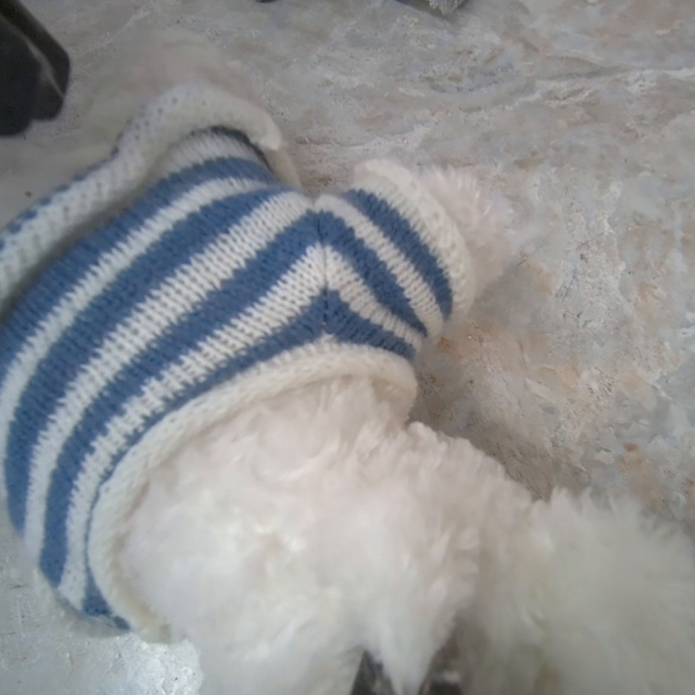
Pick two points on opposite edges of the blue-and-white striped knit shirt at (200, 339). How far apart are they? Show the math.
Real span ≈ 12.5 cm
Edges: (8, 510), (374, 186)
Span in the image = sqrt((374 - 8)^2 + (510 - 186)^2) = 489 px
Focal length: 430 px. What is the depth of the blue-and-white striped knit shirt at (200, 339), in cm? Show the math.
Distance = focal length * real span / span in the image = 430 * 12.5 / 489 = 11.0 cm
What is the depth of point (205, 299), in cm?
10.1
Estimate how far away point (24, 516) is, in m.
0.111
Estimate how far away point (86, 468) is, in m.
0.102
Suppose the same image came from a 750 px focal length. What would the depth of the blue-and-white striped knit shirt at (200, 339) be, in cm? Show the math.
Distance = focal length * real span / span in the image = 750 * 12.5 / 489 = 19.2 cm
